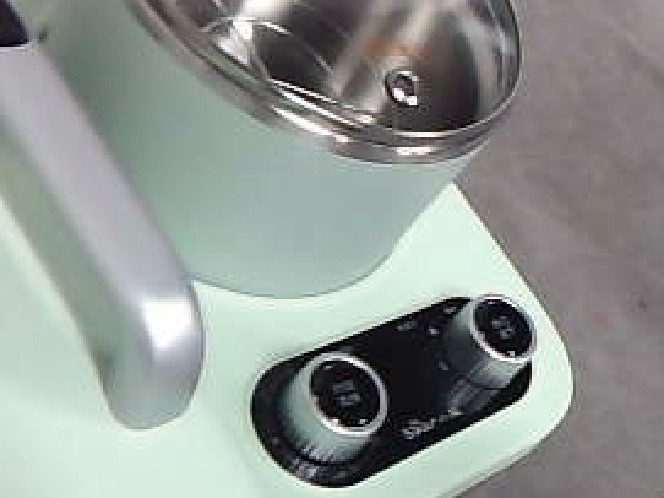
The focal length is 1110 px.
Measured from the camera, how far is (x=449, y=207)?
19.15 inches

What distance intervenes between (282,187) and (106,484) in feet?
0.361

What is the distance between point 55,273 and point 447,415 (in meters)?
0.155

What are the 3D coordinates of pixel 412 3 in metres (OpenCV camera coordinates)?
(0.030, -0.088, 0.409)

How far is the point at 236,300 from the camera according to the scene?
1.323 feet

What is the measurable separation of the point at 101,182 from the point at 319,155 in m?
0.069

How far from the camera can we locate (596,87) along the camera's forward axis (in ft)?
2.327

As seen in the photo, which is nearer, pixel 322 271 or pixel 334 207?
pixel 334 207

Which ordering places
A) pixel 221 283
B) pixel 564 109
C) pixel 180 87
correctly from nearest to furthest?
pixel 180 87 < pixel 221 283 < pixel 564 109

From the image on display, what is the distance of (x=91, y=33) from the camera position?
0.366 m

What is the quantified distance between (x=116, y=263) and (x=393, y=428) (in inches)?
5.37

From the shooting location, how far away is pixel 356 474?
0.380 metres

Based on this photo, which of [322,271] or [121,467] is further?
[322,271]

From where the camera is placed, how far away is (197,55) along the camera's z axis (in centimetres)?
33.6

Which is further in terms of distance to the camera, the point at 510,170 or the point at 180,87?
the point at 510,170

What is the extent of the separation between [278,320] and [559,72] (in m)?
0.363

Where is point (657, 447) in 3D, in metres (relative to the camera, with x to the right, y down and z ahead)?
(0.162, 0.099, 0.536)

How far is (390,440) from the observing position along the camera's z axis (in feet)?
1.293

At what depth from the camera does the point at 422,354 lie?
42.4 centimetres

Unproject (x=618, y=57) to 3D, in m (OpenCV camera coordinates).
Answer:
(0.192, -0.129, 0.743)

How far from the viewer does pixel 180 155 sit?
0.361 m

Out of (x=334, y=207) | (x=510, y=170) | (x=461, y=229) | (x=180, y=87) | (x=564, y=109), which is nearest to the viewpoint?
(x=180, y=87)

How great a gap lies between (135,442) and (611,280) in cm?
35.3
